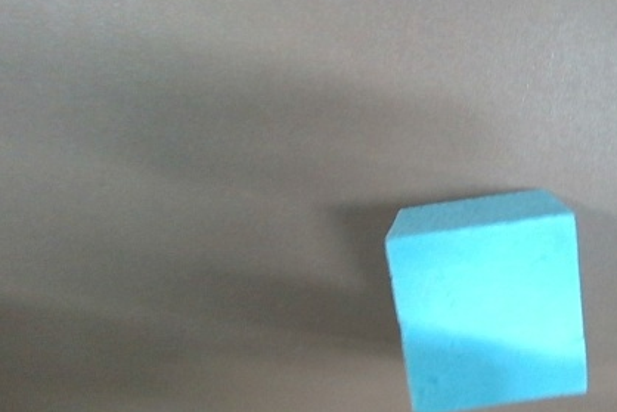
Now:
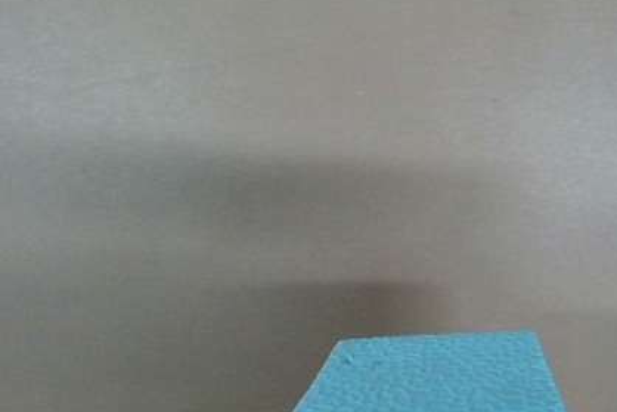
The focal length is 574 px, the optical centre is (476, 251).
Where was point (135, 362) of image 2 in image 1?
[7, 181]
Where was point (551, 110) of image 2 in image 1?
out of view
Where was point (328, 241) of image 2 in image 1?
[270, 54]
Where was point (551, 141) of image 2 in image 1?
out of view
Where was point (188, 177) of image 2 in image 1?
out of view
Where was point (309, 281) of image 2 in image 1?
[241, 103]
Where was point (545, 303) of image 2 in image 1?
[529, 166]
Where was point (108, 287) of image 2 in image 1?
out of view
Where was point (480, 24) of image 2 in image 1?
out of view
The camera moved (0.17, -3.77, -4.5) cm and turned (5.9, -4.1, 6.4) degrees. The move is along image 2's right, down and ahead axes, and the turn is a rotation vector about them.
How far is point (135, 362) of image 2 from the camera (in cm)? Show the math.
In image 1: (7, 181)
Lens distortion: small
Without the rotation = (7, 181) rotated by (-5.9, 4.1, -6.4) degrees = (71, 290)
Shift in y = 290 - 362 = -72 px
Pixels from centre = 290 - 251 = 39 px
Depth = (focal length × move down - pixels from centre × move ahead) / shift = (574 × (-3.77) - 39 × (-4.5)) / (-72) = (-2163.98 - (-175.5)) / (-72) = -1988.48 / (-72) = 27.6 cm
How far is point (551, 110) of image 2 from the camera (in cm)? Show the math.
In image 1: out of view, so can't triangulate
Estimated depth ≈ 25.8 cm
